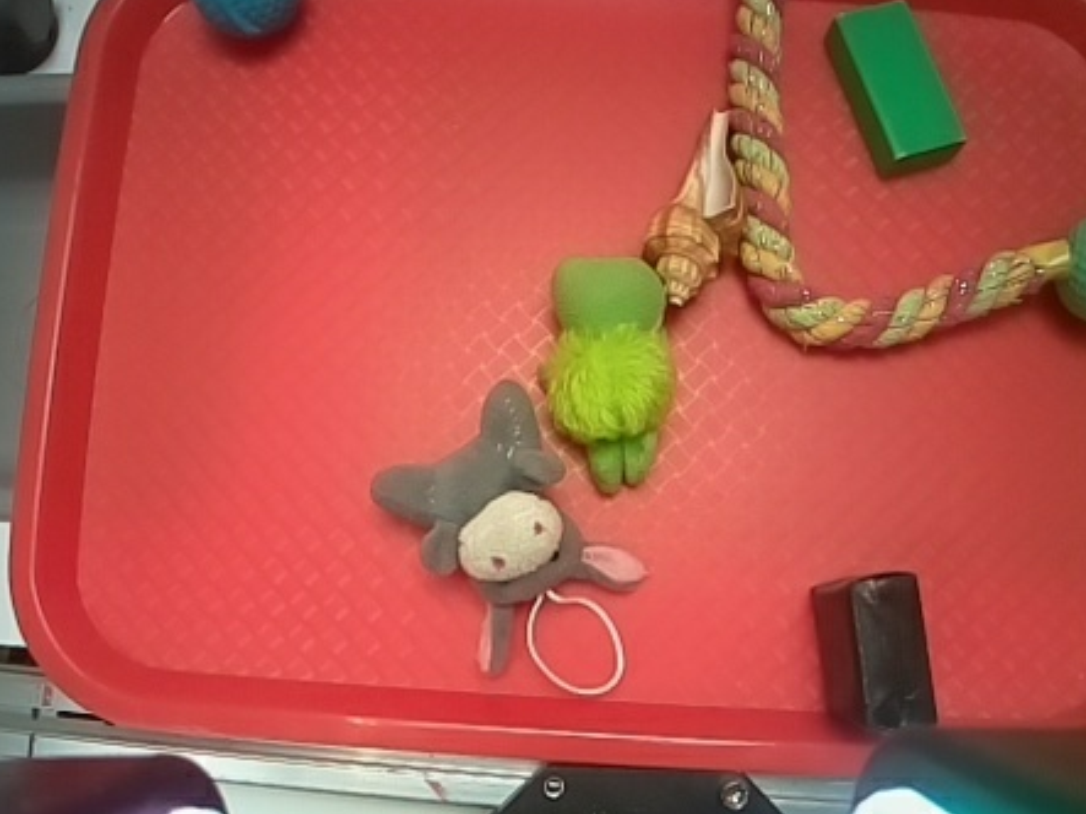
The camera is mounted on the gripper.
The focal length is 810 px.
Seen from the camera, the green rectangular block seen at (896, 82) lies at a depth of 11.5 inches.
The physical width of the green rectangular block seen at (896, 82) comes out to 1.4 inches.
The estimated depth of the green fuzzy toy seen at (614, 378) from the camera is 10.3 inches.
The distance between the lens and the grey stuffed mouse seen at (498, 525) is 10.0 inches.
